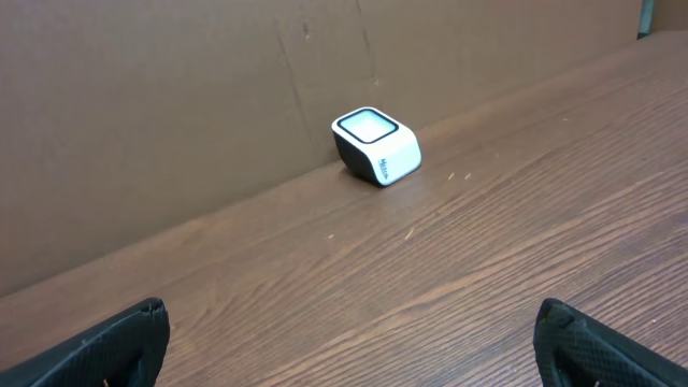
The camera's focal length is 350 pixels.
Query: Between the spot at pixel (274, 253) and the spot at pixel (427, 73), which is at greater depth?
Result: the spot at pixel (427, 73)
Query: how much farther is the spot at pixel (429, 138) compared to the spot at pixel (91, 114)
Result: 4.9 in
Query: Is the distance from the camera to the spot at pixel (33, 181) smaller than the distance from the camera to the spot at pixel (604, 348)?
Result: no
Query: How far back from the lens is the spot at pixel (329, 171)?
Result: 24.6 in
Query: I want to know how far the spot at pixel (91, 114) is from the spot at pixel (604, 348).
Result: 25.0 in
